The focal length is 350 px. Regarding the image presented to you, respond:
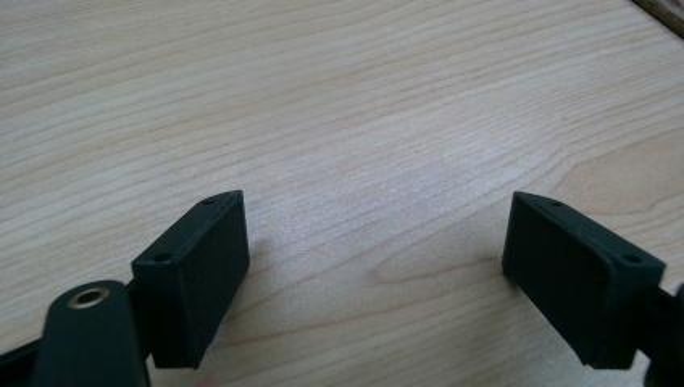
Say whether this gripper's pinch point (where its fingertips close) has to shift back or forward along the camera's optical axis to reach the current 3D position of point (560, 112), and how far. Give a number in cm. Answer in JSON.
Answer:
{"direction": "forward", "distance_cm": 1.8}

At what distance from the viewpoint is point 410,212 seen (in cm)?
11.2

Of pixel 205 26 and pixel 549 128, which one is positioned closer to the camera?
pixel 549 128

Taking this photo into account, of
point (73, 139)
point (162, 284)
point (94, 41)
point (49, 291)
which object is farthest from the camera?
point (94, 41)

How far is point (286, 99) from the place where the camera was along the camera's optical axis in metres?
0.135

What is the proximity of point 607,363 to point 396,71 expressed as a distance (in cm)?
11.5

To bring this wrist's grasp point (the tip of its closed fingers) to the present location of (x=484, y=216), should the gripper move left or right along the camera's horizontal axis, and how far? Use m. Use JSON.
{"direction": "right", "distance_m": 0.036}

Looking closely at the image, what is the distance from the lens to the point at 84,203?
4.45 inches

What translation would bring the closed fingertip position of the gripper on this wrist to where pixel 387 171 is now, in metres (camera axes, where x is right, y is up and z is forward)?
(0.006, 0.015, 0.005)

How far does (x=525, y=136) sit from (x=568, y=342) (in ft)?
0.259

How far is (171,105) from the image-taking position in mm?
133

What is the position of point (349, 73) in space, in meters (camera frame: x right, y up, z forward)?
(0.003, 0.049, 0.141)

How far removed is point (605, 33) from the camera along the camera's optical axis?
15.4 centimetres

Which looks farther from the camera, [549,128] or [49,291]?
[549,128]

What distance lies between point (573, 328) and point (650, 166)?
8.8cm

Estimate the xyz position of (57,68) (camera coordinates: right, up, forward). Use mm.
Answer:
(-117, 51, 143)

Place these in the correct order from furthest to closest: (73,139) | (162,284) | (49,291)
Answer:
(73,139) → (49,291) → (162,284)

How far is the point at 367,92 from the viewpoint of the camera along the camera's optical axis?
0.136m

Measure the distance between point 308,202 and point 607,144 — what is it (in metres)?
0.109

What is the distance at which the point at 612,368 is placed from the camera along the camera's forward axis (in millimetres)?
64

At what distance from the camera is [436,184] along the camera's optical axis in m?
0.117

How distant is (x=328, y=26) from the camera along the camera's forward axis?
0.155 m

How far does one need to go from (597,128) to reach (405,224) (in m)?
0.084

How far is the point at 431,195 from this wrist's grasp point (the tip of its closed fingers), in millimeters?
21

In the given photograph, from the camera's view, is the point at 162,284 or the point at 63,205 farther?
the point at 63,205

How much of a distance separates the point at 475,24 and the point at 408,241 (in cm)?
11.0

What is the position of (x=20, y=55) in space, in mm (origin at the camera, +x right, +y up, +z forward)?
(-135, 58, 146)
